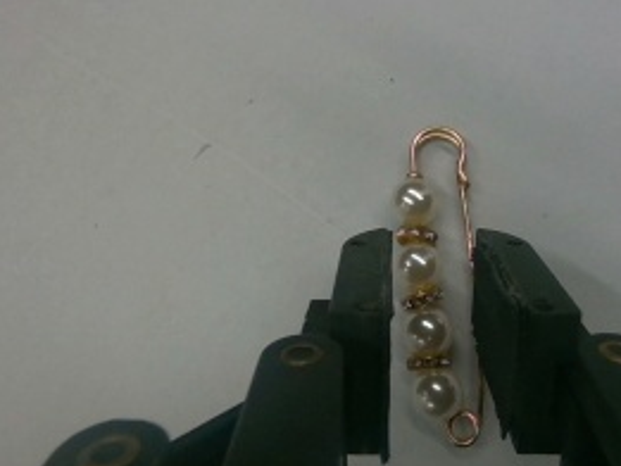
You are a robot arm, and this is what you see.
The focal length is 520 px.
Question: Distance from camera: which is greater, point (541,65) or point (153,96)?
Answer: Of point (541,65) and point (153,96), the one sitting further away is point (153,96).

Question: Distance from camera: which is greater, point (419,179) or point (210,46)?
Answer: Of point (419,179) and point (210,46), the one sitting further away is point (210,46).

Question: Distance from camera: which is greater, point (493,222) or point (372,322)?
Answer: Of point (493,222) and point (372,322), the one sitting further away is point (493,222).

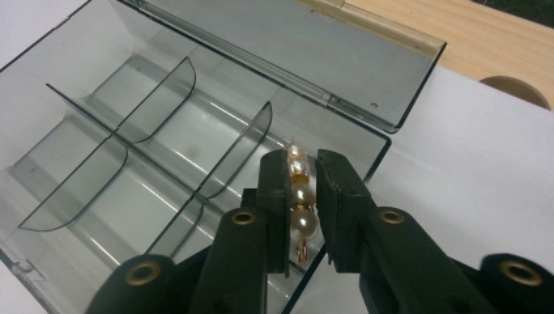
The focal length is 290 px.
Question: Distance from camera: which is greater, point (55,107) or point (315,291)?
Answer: Of point (55,107) and point (315,291), the one sitting further away is point (55,107).

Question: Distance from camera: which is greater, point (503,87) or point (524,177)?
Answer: Of point (503,87) and point (524,177), the one sitting further away is point (503,87).

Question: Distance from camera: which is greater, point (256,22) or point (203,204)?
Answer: Of point (256,22) and point (203,204), the one sitting further away is point (256,22).

